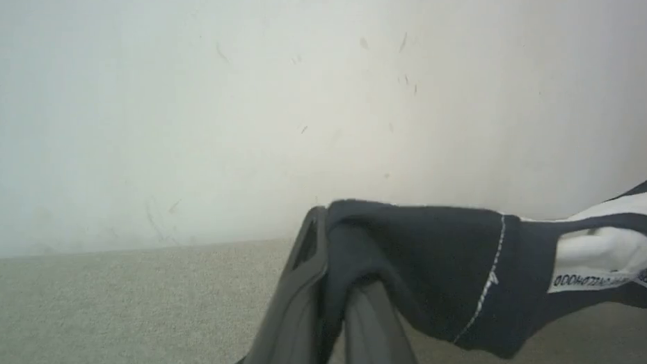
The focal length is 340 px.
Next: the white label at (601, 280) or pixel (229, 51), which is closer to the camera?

white label at (601, 280)

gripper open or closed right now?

Closed, pinching something

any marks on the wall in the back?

Yes, it has a number of small dark scuffs and scratches scattered across it.

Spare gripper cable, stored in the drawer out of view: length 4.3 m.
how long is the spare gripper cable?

The spare gripper cable is 4.3 m long.

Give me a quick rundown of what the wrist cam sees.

A piece of dark fabric with some white sections is bunched up at the gripper and stretches off to the right edge. Behind it is a grey surface that meets a pale wall.

